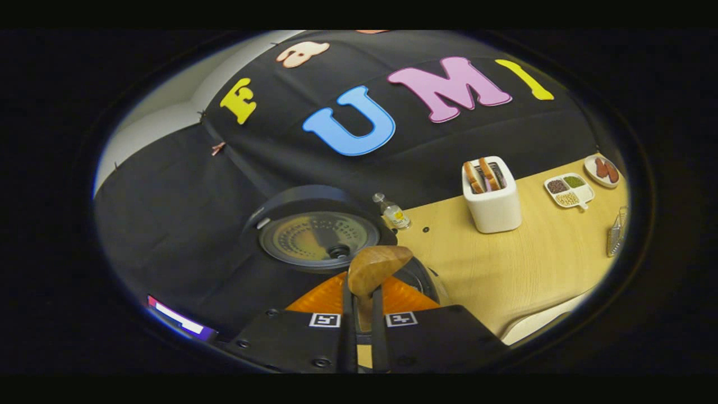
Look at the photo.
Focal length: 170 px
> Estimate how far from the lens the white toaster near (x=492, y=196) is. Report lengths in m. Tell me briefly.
Looks like 0.277 metres.
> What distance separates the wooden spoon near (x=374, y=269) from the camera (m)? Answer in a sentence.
It's about 0.105 metres away.
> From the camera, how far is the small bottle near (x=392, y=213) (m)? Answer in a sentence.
It's about 0.587 metres away.
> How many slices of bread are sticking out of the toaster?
There are two slices of bread sticking out of the toaster.
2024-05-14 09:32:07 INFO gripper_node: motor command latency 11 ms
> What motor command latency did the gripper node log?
The gripper node logged a motor command latency of 11 ms.
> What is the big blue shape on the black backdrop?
The letter U.
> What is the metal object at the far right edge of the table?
A grater.
